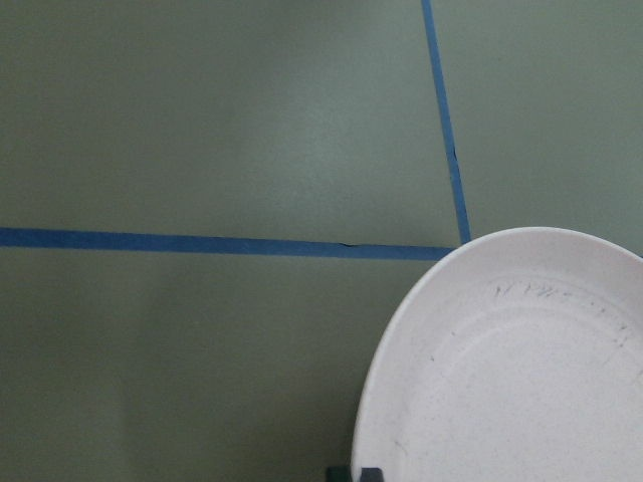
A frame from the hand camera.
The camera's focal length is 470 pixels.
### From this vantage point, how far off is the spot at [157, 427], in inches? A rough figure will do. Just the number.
9

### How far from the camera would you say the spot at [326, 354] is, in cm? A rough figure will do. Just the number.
29

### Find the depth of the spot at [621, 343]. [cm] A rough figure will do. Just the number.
24

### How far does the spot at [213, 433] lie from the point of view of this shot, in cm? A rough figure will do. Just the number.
25

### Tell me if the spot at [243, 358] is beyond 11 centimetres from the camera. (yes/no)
yes

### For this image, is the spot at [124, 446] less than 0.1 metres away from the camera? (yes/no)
no

